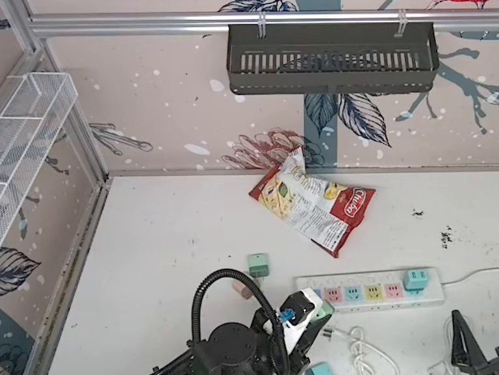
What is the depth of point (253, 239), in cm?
110.3
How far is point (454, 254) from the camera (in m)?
1.078
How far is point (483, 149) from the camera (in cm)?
123.0
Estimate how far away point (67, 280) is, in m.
1.085
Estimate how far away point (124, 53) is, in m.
1.021
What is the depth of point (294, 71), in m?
1.073
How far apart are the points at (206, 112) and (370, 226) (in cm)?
47.8
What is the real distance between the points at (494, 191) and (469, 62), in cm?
33.4
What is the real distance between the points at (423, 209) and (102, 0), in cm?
83.0
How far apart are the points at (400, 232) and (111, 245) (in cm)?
67.7
